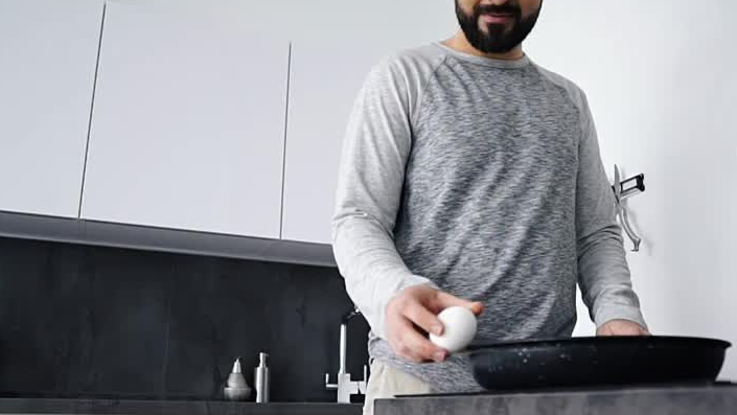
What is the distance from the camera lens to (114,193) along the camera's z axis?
2.22m

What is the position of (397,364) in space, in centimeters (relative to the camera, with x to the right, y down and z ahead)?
(5, 25, 115)

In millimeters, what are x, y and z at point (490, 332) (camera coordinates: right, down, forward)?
(200, 205, 1154)

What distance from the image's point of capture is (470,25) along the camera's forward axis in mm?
1309

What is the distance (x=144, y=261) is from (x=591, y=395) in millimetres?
2231

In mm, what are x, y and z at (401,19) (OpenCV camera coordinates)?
(147, -789, 3086)

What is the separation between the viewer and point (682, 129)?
1.96 meters

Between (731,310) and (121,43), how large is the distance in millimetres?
1910

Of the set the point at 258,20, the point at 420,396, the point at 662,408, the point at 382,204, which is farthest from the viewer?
the point at 258,20

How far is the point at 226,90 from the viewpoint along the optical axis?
2.40 meters

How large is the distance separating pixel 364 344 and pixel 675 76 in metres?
1.40

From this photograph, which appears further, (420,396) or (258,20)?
(258,20)

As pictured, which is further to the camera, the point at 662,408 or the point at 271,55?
the point at 271,55

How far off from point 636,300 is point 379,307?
0.53 metres

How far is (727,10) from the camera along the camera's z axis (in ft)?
5.99

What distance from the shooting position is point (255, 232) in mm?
2341

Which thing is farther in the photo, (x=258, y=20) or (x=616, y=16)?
(x=258, y=20)

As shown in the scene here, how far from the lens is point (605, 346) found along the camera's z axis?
589mm

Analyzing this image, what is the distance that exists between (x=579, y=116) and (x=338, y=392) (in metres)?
1.52

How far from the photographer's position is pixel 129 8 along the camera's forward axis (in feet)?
7.72

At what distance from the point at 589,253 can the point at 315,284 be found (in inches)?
59.6

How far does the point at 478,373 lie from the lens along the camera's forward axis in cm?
70

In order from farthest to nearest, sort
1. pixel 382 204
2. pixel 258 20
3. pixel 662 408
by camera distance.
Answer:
pixel 258 20, pixel 382 204, pixel 662 408
